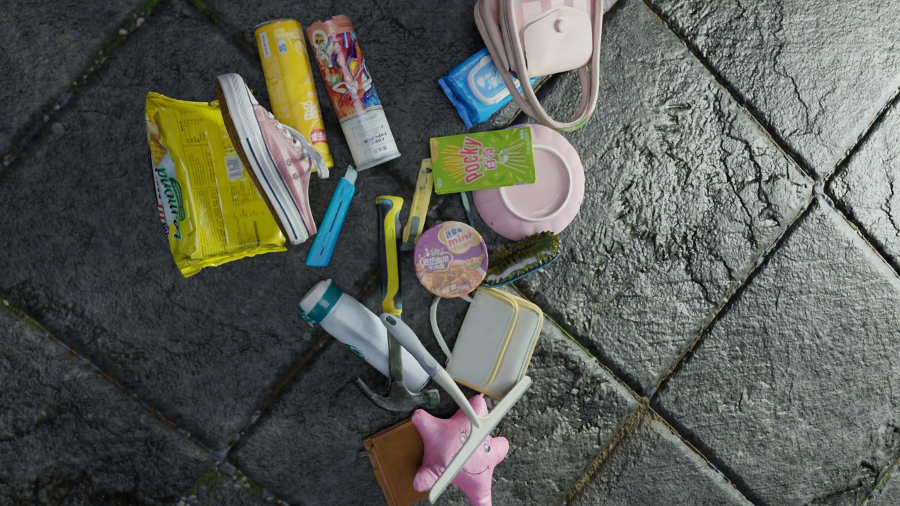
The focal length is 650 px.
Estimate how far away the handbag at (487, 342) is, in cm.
102.7
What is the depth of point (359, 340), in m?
0.949
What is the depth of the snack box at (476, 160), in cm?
98.9
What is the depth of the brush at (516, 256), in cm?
102.0
